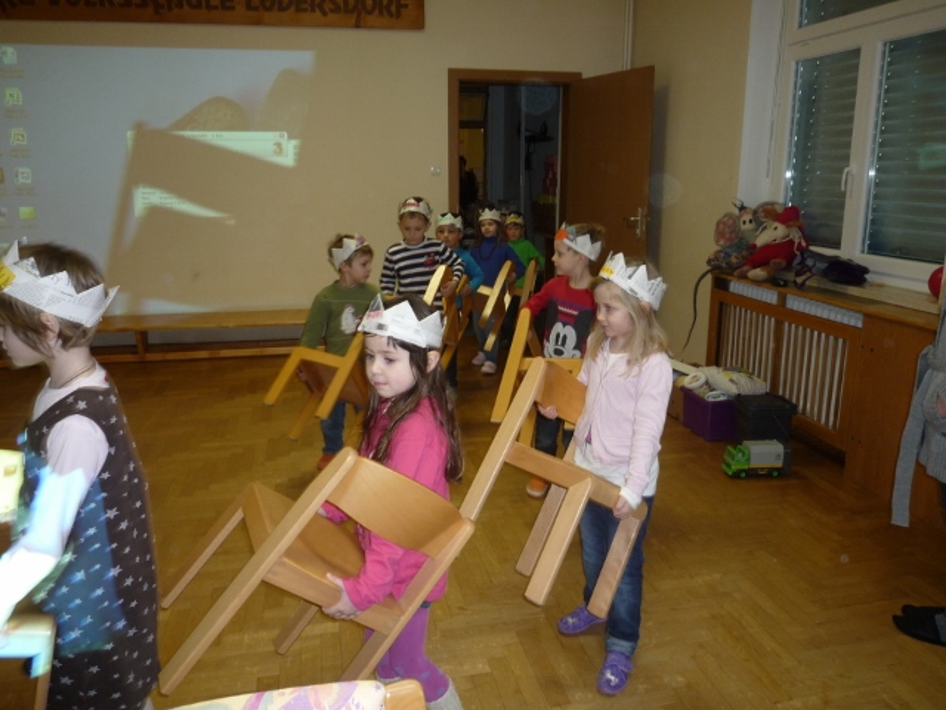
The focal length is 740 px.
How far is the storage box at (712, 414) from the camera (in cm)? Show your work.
Opposite edges: (682, 414), (736, 414)
True size ≈ 28.9 cm
Size in the image = 736 - 682 = 54 px
Distance = focal length · true size / size in the image = 740 · 28.9 / 54 = 396.0 cm
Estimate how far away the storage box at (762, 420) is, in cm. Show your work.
Opposite edges: (736, 412), (796, 412)
True size ≈ 29.7 cm
Size in the image = 796 - 736 = 60 px
Distance = focal length · true size / size in the image = 740 · 29.7 / 60 = 366.3 cm
